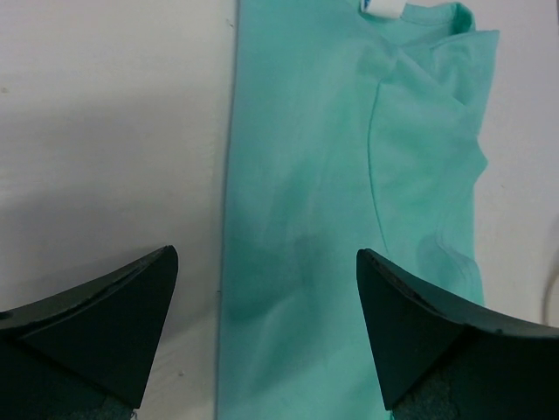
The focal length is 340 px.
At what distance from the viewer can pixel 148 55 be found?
140mm

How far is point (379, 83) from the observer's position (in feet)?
0.716

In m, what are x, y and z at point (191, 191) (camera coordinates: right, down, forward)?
(-0.038, -0.010, 0.153)

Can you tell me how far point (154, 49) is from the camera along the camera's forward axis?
142 millimetres

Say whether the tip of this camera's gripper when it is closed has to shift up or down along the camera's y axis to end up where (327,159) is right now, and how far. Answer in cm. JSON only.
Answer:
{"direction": "up", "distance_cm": 4.8}

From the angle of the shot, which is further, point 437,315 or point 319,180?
point 319,180

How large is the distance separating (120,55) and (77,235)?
7.2cm

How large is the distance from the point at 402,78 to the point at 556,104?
29.8cm

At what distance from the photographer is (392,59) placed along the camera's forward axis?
0.736 ft

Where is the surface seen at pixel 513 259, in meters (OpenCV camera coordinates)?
(0.237, 0.046, 0.342)

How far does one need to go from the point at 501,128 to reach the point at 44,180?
1.190ft

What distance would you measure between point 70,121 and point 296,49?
0.116 meters

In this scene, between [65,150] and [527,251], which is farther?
[527,251]

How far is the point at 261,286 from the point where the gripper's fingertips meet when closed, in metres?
0.028

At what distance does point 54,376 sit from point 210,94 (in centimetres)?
12.4

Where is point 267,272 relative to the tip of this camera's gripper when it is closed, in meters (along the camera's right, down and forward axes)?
(0.000, 0.012, 0.022)

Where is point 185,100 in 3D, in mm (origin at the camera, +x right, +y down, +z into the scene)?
(-40, -50, 150)

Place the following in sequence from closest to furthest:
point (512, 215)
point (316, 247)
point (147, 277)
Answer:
1. point (147, 277)
2. point (316, 247)
3. point (512, 215)

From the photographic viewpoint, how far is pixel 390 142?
0.743 feet

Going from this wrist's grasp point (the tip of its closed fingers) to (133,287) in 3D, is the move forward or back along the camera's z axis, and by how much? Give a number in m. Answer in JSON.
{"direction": "back", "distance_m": 0.042}

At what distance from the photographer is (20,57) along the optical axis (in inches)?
4.61

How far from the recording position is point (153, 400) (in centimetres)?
14.5

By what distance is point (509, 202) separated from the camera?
334 mm

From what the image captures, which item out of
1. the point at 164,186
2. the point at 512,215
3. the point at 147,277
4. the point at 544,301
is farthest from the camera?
the point at 544,301

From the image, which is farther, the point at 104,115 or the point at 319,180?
the point at 319,180

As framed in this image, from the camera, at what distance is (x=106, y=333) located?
91mm

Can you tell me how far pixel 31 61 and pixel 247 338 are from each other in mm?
141
